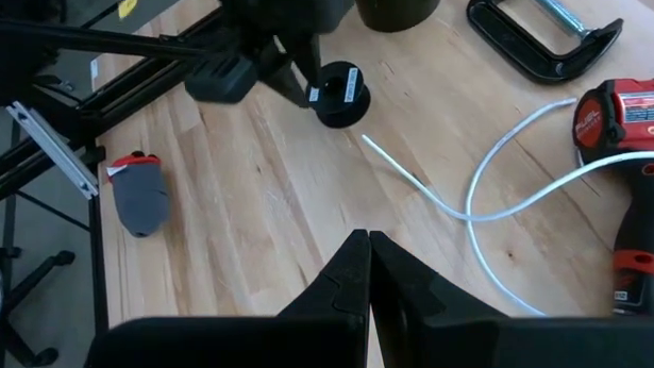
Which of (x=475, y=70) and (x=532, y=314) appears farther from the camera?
(x=475, y=70)

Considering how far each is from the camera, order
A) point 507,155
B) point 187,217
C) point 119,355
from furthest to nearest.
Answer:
1. point 187,217
2. point 507,155
3. point 119,355

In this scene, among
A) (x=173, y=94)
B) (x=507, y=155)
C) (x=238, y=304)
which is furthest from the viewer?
(x=173, y=94)

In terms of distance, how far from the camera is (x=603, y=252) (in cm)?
26.3

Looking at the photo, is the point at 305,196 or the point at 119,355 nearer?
the point at 119,355

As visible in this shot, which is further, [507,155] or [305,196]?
[305,196]

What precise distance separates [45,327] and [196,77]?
5.694ft

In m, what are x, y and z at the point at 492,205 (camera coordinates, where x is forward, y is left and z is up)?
(0.306, -0.150, -0.020)

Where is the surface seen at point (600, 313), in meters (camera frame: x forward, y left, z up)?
(0.250, -0.206, -0.098)

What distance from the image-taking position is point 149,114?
20.94 inches

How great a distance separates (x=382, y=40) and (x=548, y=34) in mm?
178

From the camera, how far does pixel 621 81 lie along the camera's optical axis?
247 millimetres

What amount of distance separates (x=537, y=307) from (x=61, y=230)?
198.2cm

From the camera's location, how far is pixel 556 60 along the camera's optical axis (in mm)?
319

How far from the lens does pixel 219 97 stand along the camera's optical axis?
0.25m

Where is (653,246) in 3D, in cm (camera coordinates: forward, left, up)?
(21.9, -21.6, -4.1)

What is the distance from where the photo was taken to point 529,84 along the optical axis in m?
0.33

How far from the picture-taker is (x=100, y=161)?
52.9cm

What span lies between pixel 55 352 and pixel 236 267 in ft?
4.91

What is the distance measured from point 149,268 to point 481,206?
1.256 ft

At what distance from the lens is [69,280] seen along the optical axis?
4.907 ft

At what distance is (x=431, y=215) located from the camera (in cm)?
32.3

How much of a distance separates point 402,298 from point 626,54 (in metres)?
0.39
